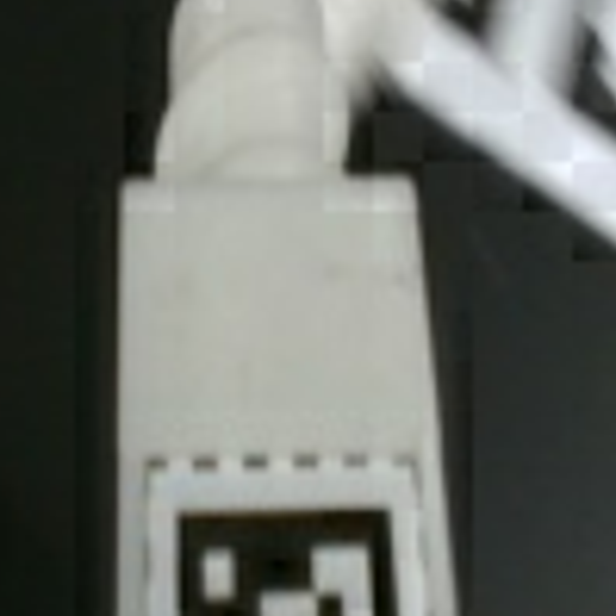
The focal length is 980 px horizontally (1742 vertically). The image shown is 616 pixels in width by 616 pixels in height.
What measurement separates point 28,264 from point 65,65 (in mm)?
25

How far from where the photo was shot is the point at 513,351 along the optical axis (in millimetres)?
211

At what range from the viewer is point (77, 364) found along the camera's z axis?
19.4cm

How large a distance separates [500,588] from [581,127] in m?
0.061

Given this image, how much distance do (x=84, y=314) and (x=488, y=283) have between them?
85 millimetres

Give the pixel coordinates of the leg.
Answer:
(289,575)

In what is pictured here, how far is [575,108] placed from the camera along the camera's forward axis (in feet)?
0.730

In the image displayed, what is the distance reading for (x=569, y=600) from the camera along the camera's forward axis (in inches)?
8.08

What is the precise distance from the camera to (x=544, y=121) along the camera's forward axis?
221 mm

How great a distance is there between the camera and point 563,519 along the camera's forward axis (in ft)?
0.681

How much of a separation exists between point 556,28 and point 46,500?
4.90 inches

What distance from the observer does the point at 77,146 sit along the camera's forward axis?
0.660 ft

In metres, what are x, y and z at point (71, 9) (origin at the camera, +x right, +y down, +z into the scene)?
(-0.049, -0.035, 0.205)

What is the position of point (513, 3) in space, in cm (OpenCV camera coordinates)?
(4.5, -3.7, 22.3)

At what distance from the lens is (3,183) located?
197 millimetres
